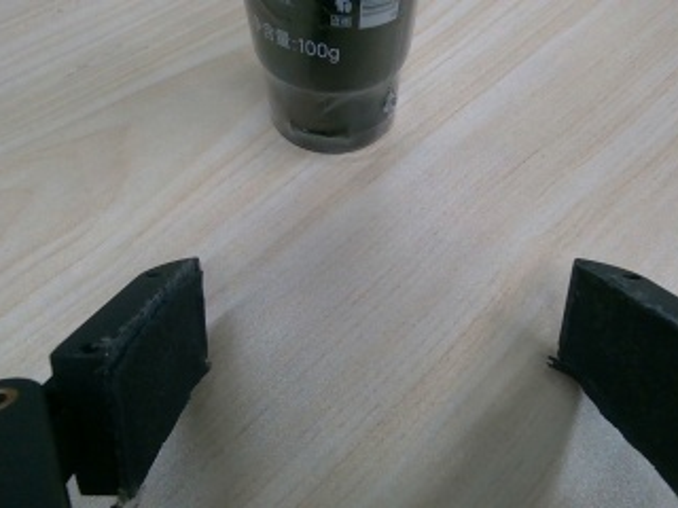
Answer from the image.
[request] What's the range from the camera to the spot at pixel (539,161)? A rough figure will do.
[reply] 0.13 m.
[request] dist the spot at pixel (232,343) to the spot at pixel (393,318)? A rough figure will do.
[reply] 0.04 m.
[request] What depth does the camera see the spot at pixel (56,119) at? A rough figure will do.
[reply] 0.14 m.
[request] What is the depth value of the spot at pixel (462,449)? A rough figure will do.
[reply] 0.10 m.
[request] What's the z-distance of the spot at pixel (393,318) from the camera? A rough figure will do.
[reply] 0.11 m.
